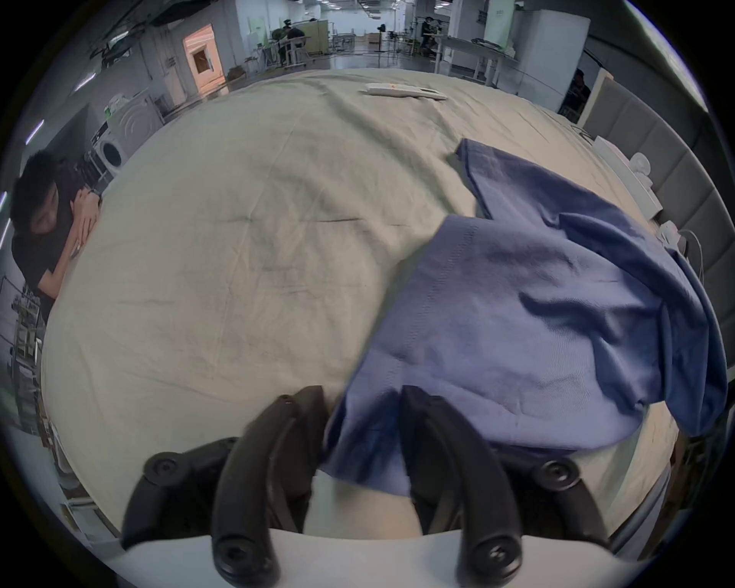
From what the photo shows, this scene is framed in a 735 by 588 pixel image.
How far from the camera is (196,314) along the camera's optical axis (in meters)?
0.122

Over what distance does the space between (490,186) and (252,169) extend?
0.790 feet

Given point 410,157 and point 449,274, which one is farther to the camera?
point 410,157

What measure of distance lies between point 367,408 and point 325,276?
0.265 feet

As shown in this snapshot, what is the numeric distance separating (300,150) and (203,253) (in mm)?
148

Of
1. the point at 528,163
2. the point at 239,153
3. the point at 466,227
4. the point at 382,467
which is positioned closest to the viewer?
the point at 382,467

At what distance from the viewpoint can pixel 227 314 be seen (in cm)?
12.3

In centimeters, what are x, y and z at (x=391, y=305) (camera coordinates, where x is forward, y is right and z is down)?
(12.6, 1.4, 0.6)

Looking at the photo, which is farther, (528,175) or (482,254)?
(528,175)

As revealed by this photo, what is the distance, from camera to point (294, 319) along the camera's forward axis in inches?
4.81

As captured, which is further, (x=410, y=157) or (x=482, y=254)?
(x=410, y=157)

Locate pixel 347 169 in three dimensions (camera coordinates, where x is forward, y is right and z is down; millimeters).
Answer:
(177, -18, -114)

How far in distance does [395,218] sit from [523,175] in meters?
0.155

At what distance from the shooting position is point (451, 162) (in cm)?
18.7

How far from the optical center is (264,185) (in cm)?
17.3

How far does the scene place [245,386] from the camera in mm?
105

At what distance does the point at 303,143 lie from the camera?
0.665 feet

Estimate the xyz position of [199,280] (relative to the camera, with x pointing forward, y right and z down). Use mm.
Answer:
(133, -127, -11)

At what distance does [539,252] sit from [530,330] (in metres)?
0.054

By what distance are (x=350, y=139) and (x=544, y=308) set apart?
24.7 cm

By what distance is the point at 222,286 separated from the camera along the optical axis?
0.131m

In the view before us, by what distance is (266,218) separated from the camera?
15.4 cm

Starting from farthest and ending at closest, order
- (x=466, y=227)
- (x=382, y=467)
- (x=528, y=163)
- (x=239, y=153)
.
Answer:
(x=239, y=153)
(x=528, y=163)
(x=466, y=227)
(x=382, y=467)
